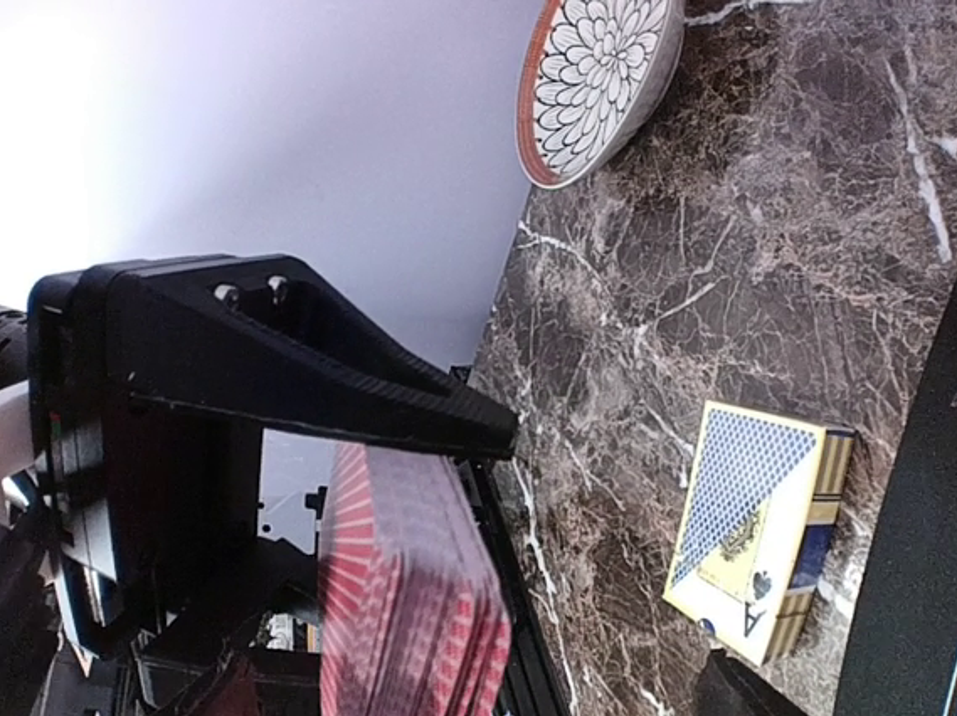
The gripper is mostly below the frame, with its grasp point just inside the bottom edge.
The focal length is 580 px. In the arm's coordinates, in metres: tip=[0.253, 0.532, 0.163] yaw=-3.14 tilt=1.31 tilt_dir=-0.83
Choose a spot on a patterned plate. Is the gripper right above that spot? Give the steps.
Patterned plate: at (601, 59)
Spot straight below the gripper: (477, 696)
Error right in the image ~ -0.097 m (as if seen from straight overhead; perspective puts the point's pixel right of the landing spot)
Error up in the image ~ 0.365 m
Image right, in the arm's axes = (cos(yaw), sin(yaw)) = (cos(-3.14), sin(-3.14)) = (-1.000, -0.002)
Image up, in the arm's axes = (-sin(yaw), cos(yaw)) = (0.002, -1.000)
Move = error right * image right + error up * image up = -0.097 * (-1.000, -0.002) + 0.365 * (0.002, -1.000) = (0.098, -0.365) m
New position = tip + move = (0.253, 0.532) + (0.098, -0.365) = (0.351, 0.167) m
Distance to move = sqrt(0.098**2 + (-0.365)**2) = 0.378 m
Lined up (within 0.02 m)? 0.378 >= 0.02, so no
